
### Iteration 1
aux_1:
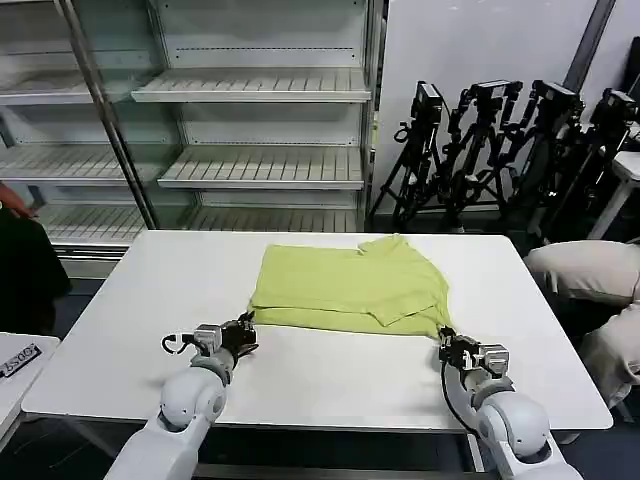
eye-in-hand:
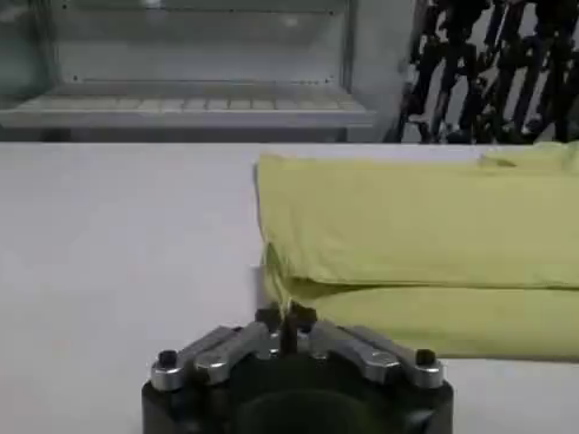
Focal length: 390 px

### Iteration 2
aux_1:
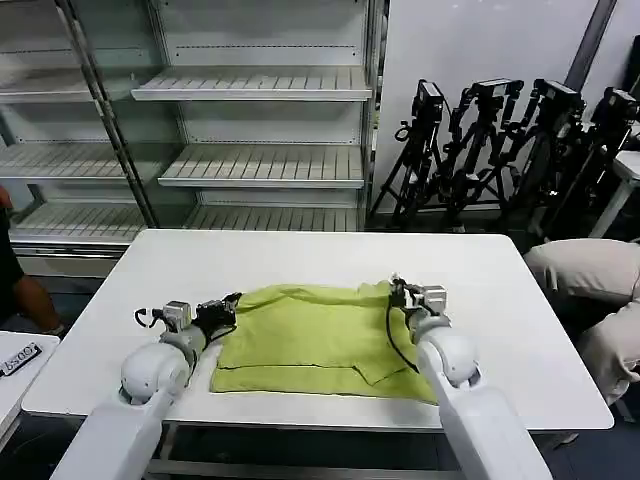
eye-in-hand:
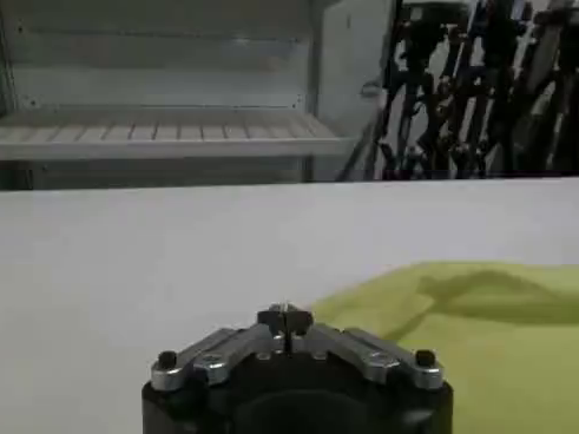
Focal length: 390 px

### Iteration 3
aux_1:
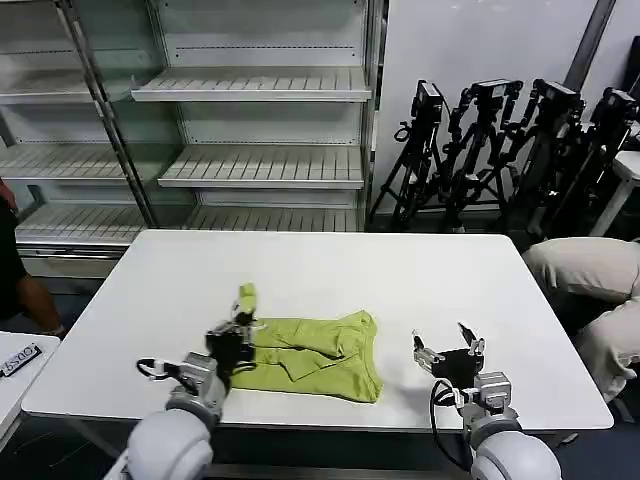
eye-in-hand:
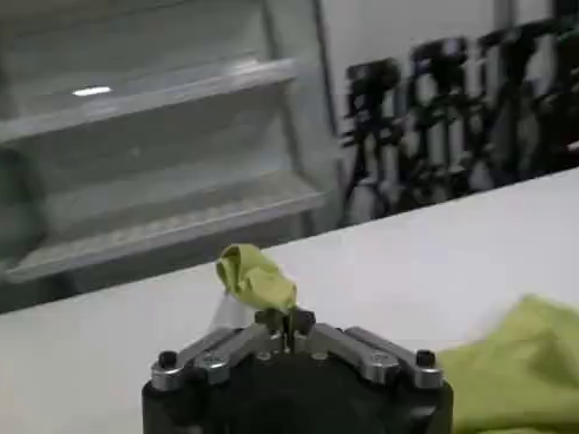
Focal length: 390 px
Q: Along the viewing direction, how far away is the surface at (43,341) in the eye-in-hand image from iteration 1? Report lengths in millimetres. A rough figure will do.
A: 184 mm
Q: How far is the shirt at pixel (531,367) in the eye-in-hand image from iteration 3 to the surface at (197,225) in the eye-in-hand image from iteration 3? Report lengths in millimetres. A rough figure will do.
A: 866 mm
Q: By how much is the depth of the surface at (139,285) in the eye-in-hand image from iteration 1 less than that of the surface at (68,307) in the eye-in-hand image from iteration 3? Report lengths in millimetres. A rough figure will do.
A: 347 mm
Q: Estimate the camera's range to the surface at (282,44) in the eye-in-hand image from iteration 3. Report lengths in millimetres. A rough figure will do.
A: 1246 mm
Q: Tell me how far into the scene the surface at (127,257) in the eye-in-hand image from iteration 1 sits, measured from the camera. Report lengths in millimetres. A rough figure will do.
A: 248 mm
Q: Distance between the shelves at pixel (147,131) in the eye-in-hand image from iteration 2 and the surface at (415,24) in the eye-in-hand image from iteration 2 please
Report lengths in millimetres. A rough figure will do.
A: 768 mm
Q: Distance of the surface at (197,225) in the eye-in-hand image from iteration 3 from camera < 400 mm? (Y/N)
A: N
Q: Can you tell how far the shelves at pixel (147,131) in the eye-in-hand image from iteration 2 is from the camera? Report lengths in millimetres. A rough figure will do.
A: 963 mm
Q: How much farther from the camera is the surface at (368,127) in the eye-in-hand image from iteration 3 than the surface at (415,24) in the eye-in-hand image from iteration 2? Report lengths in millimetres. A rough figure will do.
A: 206 mm
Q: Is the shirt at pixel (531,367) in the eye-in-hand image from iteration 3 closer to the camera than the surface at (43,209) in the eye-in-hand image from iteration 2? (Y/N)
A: Y
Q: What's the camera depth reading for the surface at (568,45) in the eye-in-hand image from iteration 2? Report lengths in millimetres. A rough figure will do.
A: 1250 mm
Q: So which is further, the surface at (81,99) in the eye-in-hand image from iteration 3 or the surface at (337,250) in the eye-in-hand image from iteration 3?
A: the surface at (81,99) in the eye-in-hand image from iteration 3
